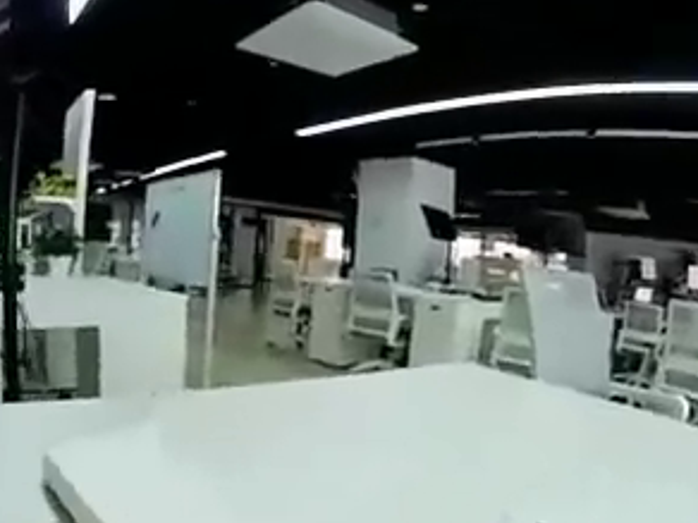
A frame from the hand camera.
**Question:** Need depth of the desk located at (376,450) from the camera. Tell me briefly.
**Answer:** The depth of the desk located at (376,450) is 512mm.

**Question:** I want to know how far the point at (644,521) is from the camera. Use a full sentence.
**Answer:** In camera coordinates, the point at (644,521) has a depth of 366mm.

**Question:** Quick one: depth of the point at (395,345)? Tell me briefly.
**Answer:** The scene depth at the point at (395,345) is 3827mm.

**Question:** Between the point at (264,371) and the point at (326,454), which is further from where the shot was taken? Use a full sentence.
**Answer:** Of the point at (326,454) and the point at (264,371), the one with the larger depth is the point at (264,371).

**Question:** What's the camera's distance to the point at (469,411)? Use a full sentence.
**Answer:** The range from the camera to the point at (469,411) is 700mm.

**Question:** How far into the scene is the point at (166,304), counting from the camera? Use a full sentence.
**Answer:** The distance between the camera and the point at (166,304) comes out to 2003mm.

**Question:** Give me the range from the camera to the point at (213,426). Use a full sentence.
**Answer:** The range from the camera to the point at (213,426) is 520mm.

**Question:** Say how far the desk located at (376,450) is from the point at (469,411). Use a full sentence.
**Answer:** The point at (469,411) lies at a distance from the desk located at (376,450) of about 239mm.

